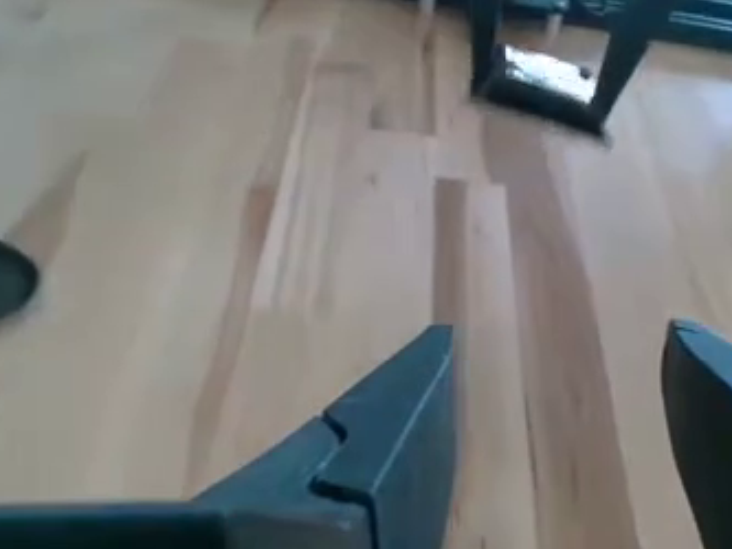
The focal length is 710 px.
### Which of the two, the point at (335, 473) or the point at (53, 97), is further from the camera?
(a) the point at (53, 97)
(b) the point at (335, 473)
a

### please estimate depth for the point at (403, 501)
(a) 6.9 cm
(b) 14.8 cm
a

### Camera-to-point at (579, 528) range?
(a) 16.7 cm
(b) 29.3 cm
b

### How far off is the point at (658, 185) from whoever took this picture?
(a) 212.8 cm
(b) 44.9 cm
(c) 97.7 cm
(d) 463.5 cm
b

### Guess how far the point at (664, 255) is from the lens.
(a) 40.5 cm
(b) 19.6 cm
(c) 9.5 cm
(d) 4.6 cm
a

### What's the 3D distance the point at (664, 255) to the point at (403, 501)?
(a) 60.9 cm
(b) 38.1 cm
b

